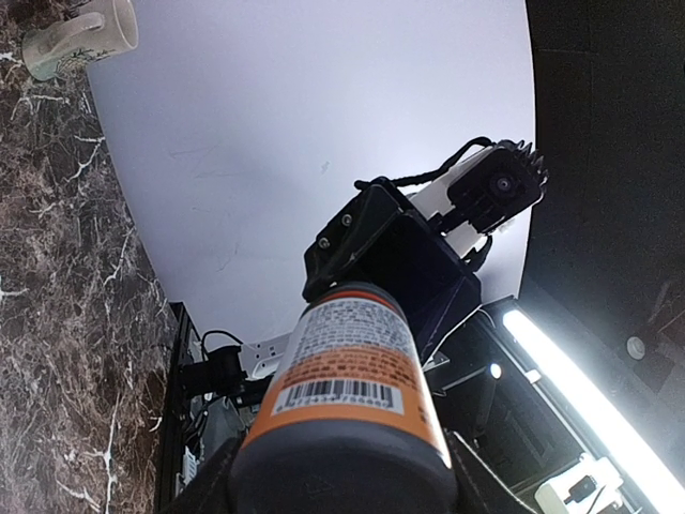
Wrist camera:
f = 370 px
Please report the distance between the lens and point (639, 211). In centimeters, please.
~182.5 centimeters

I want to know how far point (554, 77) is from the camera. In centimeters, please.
~229.0 centimeters

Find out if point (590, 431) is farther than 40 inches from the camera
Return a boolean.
false

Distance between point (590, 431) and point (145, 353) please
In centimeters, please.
~83.7 centimeters

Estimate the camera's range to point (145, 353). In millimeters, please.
~530 millimeters

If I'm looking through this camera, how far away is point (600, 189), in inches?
~86.3 inches

